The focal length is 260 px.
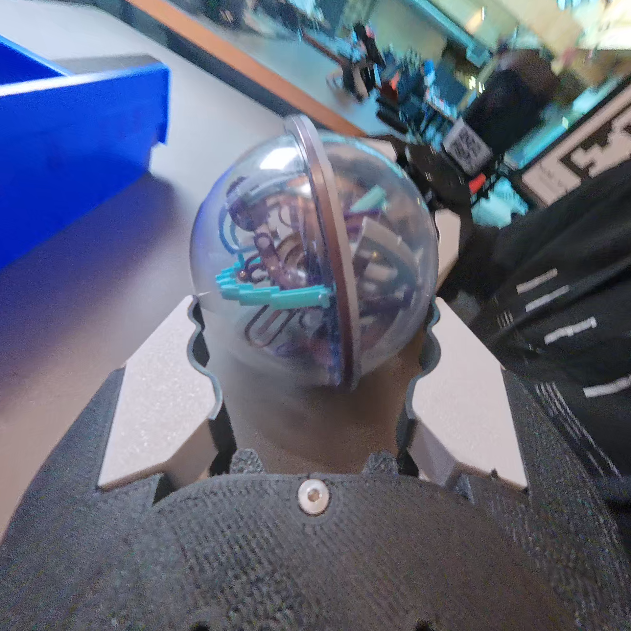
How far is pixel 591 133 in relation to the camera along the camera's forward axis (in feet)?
1.96

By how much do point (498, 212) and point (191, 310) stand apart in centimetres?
469.4

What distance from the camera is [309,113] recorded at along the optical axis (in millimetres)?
609

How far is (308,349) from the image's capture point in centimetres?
11.8

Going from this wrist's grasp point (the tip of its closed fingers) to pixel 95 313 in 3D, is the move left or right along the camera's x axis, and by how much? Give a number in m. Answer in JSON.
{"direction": "left", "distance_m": 0.150}

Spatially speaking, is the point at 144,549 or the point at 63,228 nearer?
the point at 144,549

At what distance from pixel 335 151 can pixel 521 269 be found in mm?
306

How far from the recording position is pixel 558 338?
0.24 metres

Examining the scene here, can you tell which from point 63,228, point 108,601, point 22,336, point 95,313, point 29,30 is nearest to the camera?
point 108,601

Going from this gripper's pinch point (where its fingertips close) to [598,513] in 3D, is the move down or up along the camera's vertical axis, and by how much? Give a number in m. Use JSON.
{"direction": "down", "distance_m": 0.053}

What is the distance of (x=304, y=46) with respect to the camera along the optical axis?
1248mm

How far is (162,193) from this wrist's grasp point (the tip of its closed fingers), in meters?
0.24

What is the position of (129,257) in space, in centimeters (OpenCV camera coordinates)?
(-15.3, -4.8, 21.8)

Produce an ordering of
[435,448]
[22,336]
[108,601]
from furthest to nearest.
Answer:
[22,336]
[435,448]
[108,601]

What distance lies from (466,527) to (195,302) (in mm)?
115

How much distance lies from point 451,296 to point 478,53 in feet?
22.88

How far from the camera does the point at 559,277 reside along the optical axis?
0.27m

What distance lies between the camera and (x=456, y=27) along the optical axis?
4.62 meters

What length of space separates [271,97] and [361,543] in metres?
0.79

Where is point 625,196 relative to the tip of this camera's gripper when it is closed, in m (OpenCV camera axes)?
(0.296, -0.099, 0.100)

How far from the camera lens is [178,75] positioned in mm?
497

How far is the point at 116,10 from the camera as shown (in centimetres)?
244.3

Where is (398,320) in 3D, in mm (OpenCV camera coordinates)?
(39, 2, 123)

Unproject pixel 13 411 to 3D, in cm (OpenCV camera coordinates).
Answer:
(-15.4, 4.9, 13.5)

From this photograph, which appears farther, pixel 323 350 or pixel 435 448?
pixel 323 350

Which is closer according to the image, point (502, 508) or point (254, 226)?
point (502, 508)

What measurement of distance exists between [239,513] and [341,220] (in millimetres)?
89
